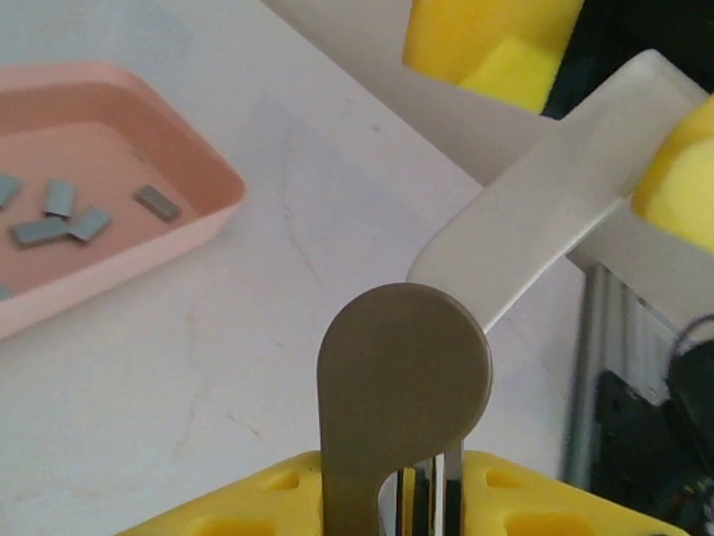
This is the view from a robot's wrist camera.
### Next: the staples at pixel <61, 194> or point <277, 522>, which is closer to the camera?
Point <277, 522>.

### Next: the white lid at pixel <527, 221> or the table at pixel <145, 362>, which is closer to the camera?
The white lid.

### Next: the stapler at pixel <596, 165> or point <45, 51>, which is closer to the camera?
The stapler at pixel <596, 165>.

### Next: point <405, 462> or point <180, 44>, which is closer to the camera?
Point <405, 462>.

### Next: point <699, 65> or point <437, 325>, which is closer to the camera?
Point <437, 325>.

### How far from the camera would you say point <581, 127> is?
8.5 cm.

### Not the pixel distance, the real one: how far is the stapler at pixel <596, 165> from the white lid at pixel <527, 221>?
1.4 cm.

